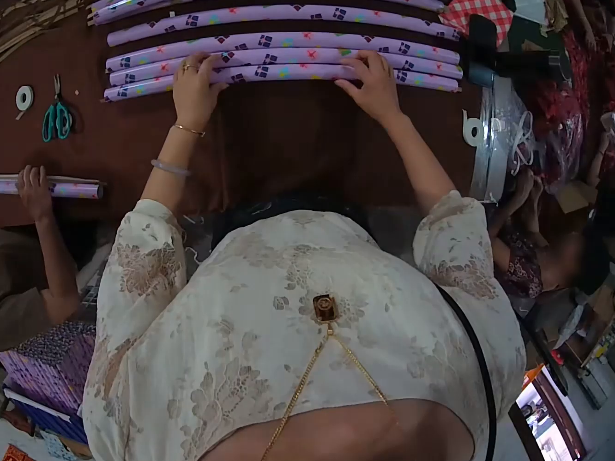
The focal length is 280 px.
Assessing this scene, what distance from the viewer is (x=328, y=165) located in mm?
533

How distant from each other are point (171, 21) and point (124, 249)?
0.402 m

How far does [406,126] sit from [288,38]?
25.2 centimetres

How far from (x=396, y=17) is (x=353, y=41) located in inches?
4.49

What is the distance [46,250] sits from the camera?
0.455 m

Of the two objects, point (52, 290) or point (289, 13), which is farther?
point (52, 290)

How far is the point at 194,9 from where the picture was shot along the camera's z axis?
14.57 inches

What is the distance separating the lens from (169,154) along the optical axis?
14.47 inches

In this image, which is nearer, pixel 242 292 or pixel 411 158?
pixel 242 292

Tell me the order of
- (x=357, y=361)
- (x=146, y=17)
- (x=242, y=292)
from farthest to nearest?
(x=146, y=17)
(x=242, y=292)
(x=357, y=361)

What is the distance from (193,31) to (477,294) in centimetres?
56.1

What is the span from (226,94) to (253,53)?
0.295ft

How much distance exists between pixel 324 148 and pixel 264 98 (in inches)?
5.69

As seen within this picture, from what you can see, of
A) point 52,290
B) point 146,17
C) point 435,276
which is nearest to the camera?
point 435,276

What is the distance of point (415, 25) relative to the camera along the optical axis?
41.8cm

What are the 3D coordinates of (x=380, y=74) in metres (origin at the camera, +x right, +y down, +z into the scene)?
(0.131, -0.255, 0.410)

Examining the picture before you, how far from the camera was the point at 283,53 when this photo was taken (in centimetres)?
41.9

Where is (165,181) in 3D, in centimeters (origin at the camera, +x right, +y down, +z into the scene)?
(-19.8, -6.8, 35.6)

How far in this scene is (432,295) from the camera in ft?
0.706

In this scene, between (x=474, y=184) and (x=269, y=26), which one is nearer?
(x=269, y=26)

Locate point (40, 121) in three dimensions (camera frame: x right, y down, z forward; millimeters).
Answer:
(-582, -242, 380)

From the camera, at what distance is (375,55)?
40.4 centimetres

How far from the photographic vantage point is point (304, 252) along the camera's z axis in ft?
0.891
